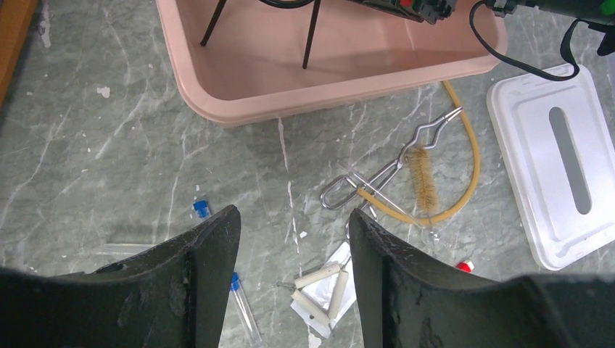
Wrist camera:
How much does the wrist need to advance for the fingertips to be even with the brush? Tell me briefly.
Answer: Around 184 millimetres to go.
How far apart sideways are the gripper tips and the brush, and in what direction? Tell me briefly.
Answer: Should be 147 millimetres to the right.
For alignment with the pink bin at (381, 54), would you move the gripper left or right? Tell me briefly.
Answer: right
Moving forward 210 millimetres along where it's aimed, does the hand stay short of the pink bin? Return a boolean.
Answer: true
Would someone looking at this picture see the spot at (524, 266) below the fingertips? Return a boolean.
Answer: True.
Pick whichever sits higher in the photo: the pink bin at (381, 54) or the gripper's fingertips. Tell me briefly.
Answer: The pink bin at (381, 54) is higher in the photo.
